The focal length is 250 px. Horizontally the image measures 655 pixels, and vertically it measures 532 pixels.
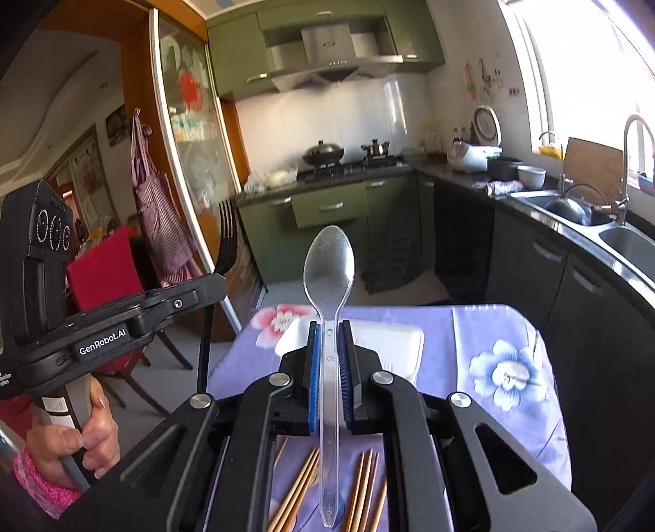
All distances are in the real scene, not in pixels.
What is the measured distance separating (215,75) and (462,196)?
185.6 cm

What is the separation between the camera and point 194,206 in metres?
1.18

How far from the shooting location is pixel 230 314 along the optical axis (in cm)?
135.9

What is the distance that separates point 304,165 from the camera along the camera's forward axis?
204.0 centimetres

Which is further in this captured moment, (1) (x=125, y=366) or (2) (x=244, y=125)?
(2) (x=244, y=125)

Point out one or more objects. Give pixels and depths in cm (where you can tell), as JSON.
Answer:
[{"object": "clear plastic spoon", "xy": [328, 262]}, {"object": "white utensil holder", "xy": [393, 338], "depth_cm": 24.4}, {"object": "purple flowered cloth", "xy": [504, 368], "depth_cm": 30.6}, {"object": "fork", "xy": [227, 237]}, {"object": "red chair", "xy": [102, 278]}]

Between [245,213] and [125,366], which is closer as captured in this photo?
[125,366]

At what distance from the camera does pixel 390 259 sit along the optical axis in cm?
191.7

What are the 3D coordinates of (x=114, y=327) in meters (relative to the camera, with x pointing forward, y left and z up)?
(0.077, 0.090, -0.024)

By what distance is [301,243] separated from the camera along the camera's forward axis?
71.63 inches

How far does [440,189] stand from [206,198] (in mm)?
1333

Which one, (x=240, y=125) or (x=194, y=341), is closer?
(x=194, y=341)

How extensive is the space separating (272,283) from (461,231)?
4.744 ft

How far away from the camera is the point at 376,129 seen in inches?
76.00

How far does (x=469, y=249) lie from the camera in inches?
43.16

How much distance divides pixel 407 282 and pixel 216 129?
1.79 meters

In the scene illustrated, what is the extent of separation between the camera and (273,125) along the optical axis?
188.1cm

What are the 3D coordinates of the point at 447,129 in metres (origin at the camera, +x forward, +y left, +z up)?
(1.705, -1.022, 1.180)
